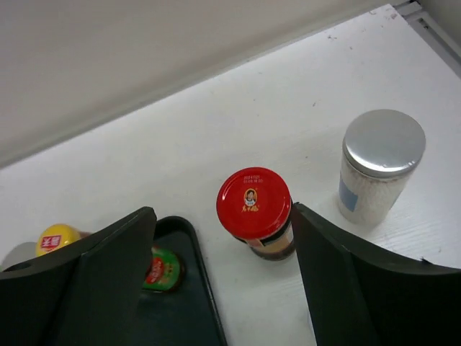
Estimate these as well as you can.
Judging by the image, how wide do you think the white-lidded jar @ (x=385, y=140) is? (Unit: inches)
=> ~2.3 inches.
